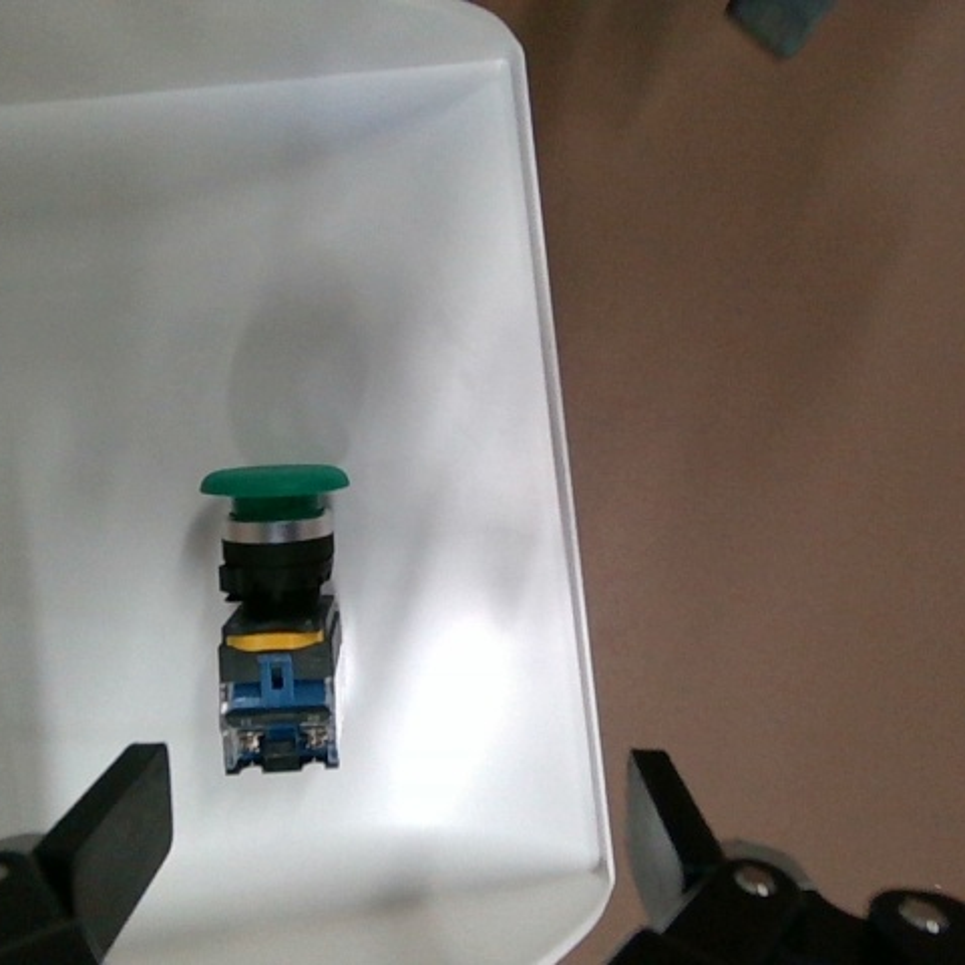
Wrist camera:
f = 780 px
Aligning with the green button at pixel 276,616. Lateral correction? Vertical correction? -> 3.8cm left / 1.9cm up
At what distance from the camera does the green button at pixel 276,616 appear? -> 21.1cm
